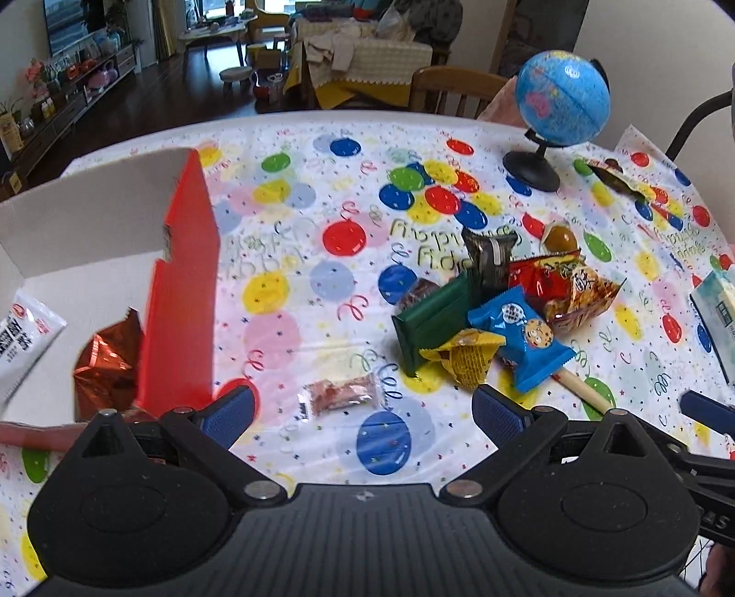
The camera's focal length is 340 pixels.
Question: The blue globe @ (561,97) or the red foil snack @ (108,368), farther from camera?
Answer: The blue globe.

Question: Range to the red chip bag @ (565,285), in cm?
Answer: Approx. 25.3 cm.

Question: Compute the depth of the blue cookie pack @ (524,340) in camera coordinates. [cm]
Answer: Approx. 24.4 cm.

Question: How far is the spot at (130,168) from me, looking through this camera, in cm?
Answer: Approx. 22.5 cm.

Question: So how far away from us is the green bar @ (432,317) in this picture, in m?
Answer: Approx. 0.248 m.

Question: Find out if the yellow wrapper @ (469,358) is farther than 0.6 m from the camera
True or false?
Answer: False.

